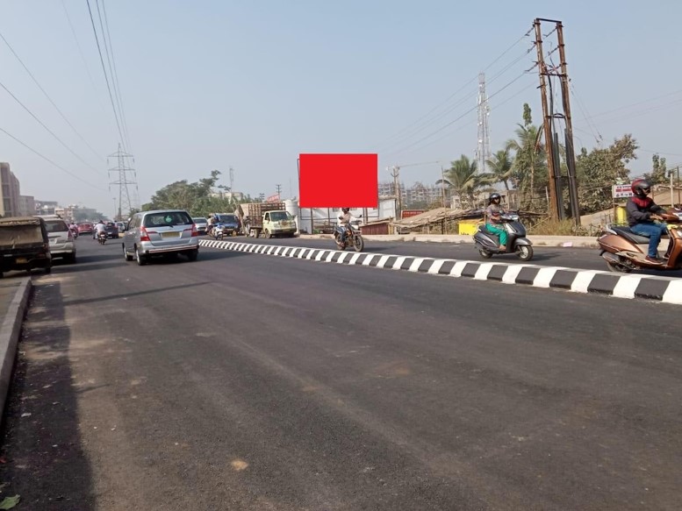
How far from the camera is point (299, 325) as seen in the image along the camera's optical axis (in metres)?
6.56

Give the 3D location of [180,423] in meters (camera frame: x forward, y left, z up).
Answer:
(3.64, 1.07, -1.12)

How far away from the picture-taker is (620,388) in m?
3.89

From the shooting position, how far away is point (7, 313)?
7.71 meters

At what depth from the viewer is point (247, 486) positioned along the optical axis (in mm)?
2754

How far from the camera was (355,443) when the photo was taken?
126 inches

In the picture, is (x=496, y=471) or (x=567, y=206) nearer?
(x=496, y=471)

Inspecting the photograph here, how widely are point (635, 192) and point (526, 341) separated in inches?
162

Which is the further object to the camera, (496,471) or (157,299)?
(157,299)

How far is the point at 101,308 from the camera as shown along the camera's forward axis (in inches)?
346

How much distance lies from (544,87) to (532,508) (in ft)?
79.7

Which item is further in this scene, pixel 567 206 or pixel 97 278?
pixel 567 206

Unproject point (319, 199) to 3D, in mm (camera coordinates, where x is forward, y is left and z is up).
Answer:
(34812, 1392, 3564)

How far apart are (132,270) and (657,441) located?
14.3 m

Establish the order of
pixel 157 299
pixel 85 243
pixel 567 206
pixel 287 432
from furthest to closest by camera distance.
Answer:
pixel 85 243 → pixel 567 206 → pixel 157 299 → pixel 287 432

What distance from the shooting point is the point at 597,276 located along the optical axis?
8188mm

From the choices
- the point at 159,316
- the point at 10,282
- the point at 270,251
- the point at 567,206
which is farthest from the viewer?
the point at 567,206

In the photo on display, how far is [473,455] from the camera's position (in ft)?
9.74

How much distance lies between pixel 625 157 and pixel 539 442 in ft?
129

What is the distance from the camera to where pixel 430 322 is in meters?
6.46

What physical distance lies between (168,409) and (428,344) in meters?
2.59

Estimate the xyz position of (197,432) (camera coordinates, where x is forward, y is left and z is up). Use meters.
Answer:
(3.47, 0.91, -1.12)

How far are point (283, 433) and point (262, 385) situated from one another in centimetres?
101
